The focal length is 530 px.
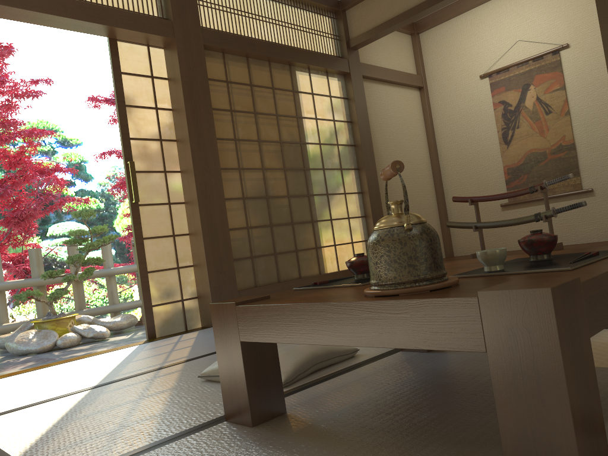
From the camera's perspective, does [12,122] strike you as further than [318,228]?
Yes

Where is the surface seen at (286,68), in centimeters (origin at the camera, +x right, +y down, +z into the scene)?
(-17, -150, 497)

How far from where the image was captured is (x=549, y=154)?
5457 mm

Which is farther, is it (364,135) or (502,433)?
(364,135)

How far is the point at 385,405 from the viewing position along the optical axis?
4.87ft

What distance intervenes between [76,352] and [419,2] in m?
4.36

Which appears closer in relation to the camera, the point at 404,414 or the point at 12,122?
the point at 404,414

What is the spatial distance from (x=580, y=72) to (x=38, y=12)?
4.80 meters

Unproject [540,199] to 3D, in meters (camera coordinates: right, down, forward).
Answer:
(2.49, -0.30, 5.54)

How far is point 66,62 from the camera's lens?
9.80 meters

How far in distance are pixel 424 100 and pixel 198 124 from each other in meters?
3.34

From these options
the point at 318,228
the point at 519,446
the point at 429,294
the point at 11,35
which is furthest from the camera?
the point at 11,35

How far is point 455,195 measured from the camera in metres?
6.29

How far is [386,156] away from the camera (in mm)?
5822

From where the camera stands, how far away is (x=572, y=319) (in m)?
0.89

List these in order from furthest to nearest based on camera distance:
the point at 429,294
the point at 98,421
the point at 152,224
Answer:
the point at 152,224
the point at 98,421
the point at 429,294

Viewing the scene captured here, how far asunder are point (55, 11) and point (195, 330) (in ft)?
7.82

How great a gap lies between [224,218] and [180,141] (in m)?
0.69

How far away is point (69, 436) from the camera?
5.37 feet

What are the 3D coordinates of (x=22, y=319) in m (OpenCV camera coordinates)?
(-4.74, 1.54, 8.87)

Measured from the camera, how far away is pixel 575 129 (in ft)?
17.3

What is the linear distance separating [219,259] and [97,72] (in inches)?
298

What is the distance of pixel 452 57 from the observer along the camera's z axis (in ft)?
20.3
